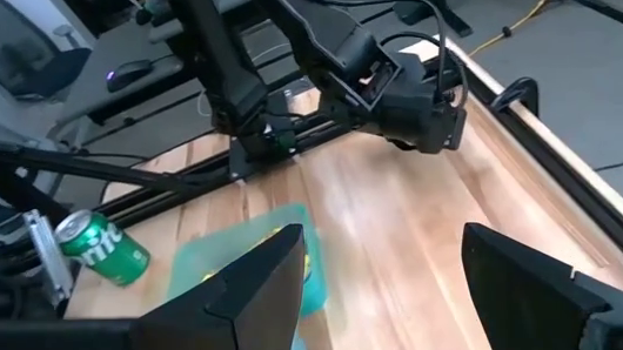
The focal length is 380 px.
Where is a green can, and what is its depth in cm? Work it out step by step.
Location: (93, 242)
Edges: (90, 267), (114, 225)
Span in the image = sqrt((114 - 90)^2 + (267 - 225)^2) = 48 px
Real span: about 6.5 cm
Depth = focal length * real span / span in the image = 380 * 6.5 / 48 = 51.5 cm
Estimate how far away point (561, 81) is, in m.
1.80
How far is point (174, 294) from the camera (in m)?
0.46
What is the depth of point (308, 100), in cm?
76.9
